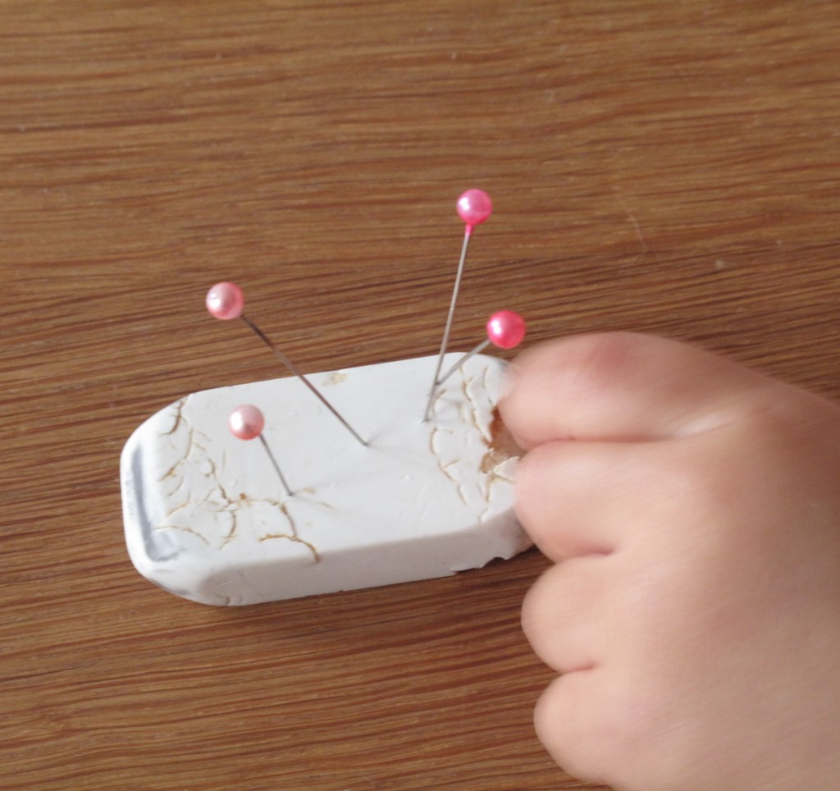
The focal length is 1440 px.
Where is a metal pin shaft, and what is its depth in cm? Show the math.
Pixel: (448, 322)
Opposite edges: (424, 422), (469, 227)
Size in the image = √((469 − 424)² + (422 − 227)²) = 200 px
Actual size ≈ 2.3 cm
Depth = focal length × actual size / size in the image = 1440 × 2.3 / 200 = 16.6 cm
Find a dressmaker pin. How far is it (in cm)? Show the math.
Pixel: (473, 217)
Opposite edges: (424, 421), (478, 189)
Size in the image = √((478 − 424)² + (421 − 189)²) = 238 px
Actual size ≈ 2.6 cm
Depth = focal length × actual size / size in the image = 1440 × 2.6 / 238 = 15.7 cm
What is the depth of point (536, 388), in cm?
16.6
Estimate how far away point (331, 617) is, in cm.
17.3
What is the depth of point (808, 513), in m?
0.149
